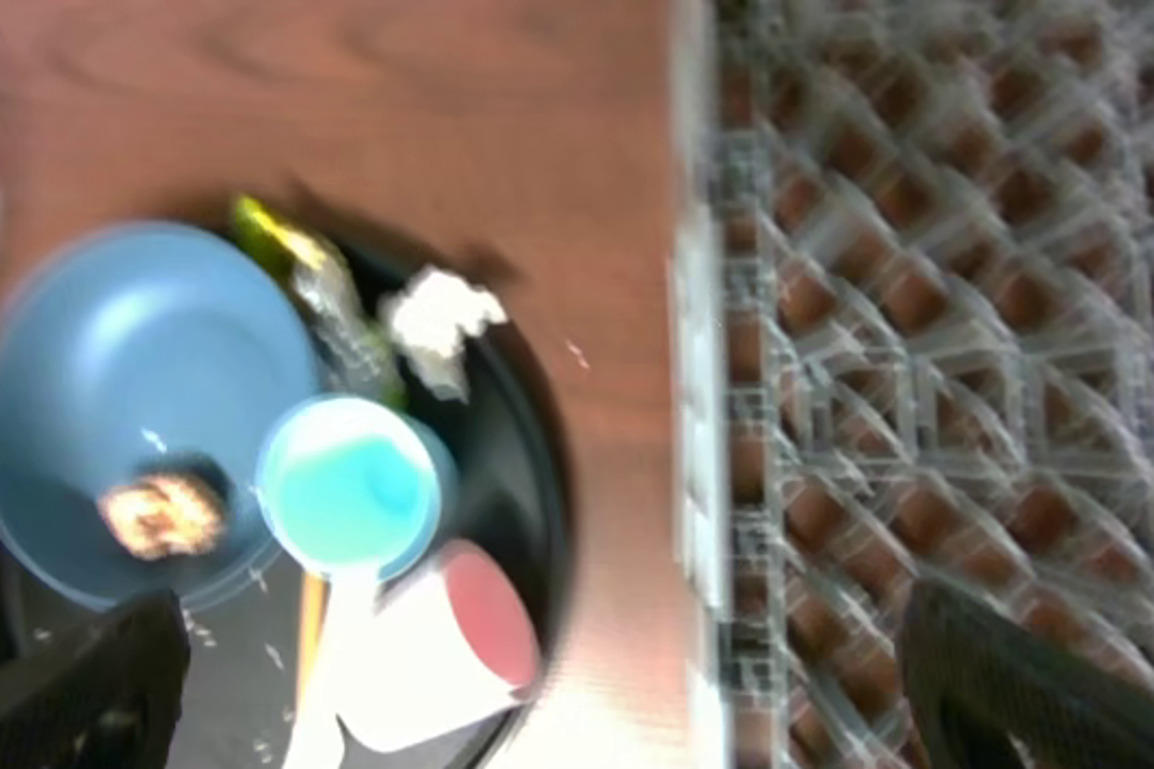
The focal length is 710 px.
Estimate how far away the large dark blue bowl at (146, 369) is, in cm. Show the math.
Physical span ~ 20.7 cm
Edge pixels: (87, 606), (187, 229)
Apparent span = sqrt((187 - 87)**2 + (606 - 229)**2) = 390 px
Depth = focal length * physical span / apparent span = 710 * 20.7 / 390 = 37.7 cm
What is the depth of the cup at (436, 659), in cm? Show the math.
Physical span ~ 10.2 cm
Edge pixels: (346, 728), (517, 599)
Apparent span = sqrt((517 - 346)**2 + (728 - 599)**2) = 214 px
Depth = focal length * physical span / apparent span = 710 * 10.2 / 214 = 33.8 cm
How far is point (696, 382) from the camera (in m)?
0.278
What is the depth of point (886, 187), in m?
0.357
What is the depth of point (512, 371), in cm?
38.3
